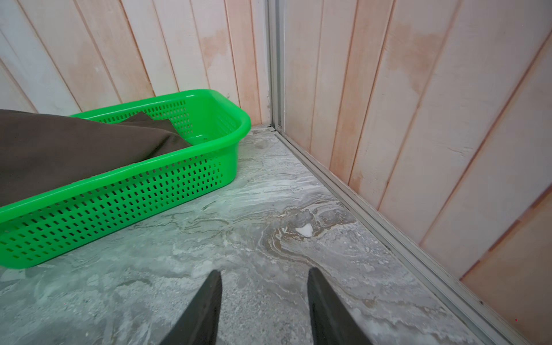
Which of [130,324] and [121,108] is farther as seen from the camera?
[121,108]

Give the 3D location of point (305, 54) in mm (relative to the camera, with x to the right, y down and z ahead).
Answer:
(86, -214, 387)

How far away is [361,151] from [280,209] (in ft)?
0.560

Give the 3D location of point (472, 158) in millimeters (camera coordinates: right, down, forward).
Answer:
(214, -10, 197)

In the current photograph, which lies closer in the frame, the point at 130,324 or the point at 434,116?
the point at 130,324

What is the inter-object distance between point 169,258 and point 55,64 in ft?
1.279

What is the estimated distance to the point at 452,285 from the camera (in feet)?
0.759

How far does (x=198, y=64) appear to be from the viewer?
42.5 cm

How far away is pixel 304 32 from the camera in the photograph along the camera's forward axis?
0.374m

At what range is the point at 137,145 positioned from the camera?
26.5cm

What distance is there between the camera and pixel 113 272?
8.80 inches

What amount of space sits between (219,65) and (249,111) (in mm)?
126

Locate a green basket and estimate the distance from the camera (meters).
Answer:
(119, 194), 0.227 meters

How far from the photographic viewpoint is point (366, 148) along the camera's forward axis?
0.315m

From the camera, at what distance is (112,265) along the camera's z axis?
0.229 m

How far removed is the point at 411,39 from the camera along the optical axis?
0.722ft

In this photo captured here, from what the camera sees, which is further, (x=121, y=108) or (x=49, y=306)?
(x=121, y=108)
